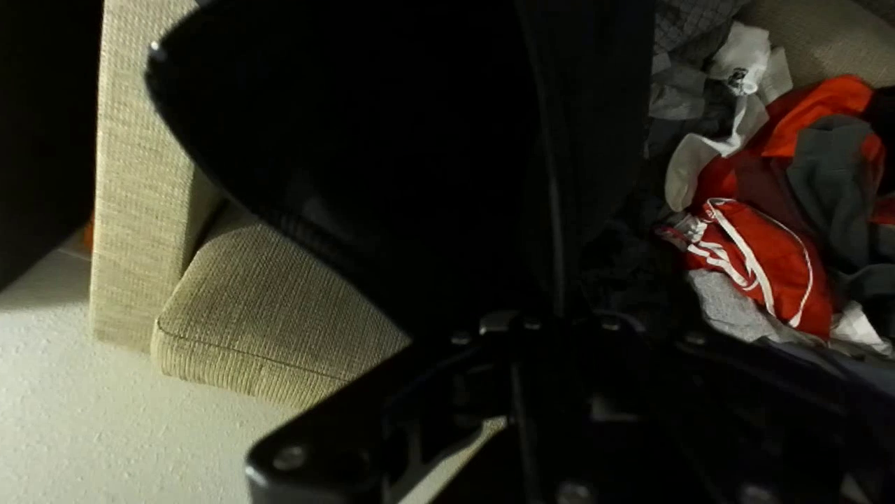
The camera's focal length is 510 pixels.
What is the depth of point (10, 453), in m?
0.632
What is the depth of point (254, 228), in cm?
70.7
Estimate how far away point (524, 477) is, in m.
0.081
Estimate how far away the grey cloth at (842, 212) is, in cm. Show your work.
Actual size ≈ 28.5 cm
Edge pixels: (820, 118), (868, 318)
Size in the image = √((868 - 820)² + (318 - 118)²) = 206 px
Depth = focal length × actual size / size in the image = 510 × 28.5 / 206 = 70.6 cm
